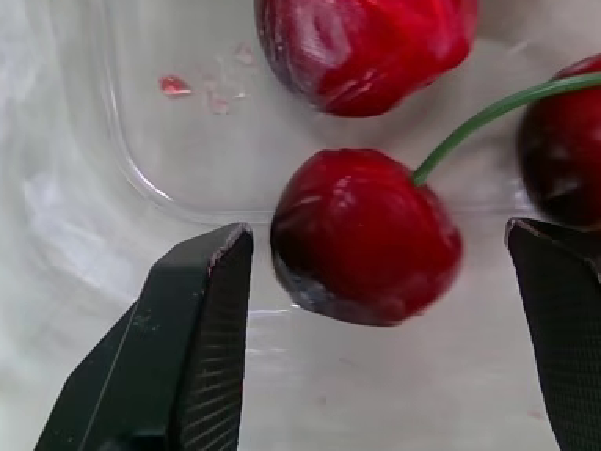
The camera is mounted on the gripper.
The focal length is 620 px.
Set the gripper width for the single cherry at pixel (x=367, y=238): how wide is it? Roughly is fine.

~3 centimeters

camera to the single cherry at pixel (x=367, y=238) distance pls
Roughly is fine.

~9 centimeters

